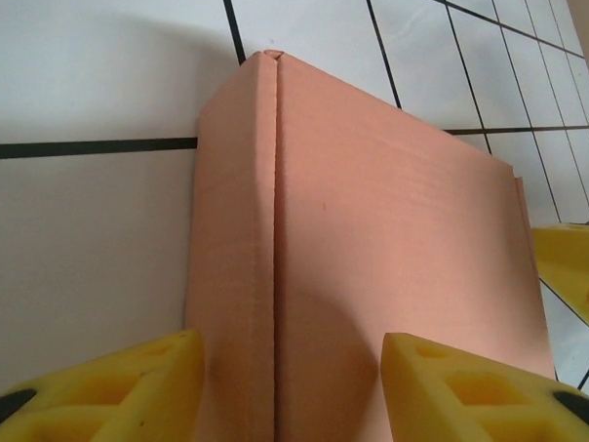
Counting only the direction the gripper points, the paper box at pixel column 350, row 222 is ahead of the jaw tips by 2 centimeters.
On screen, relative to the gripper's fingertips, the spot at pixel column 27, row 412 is lower.
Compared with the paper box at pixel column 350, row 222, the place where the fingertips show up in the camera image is lower.
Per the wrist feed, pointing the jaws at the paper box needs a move up.
